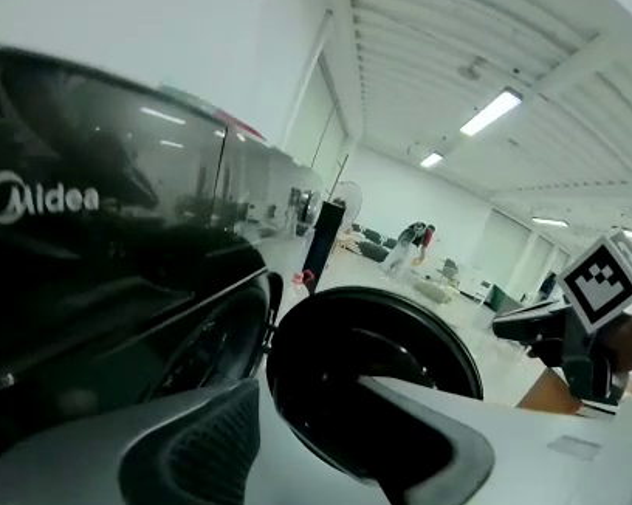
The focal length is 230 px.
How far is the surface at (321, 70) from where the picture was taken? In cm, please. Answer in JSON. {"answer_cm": 235.1}
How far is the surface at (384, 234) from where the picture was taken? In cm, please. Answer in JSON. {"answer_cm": 582.1}
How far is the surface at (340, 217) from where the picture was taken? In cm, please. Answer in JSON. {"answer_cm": 222.2}
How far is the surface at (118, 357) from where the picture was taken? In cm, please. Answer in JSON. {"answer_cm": 11.5}
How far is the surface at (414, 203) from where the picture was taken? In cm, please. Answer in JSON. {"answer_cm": 559.0}
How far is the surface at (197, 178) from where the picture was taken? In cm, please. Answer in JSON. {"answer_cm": 13.2}
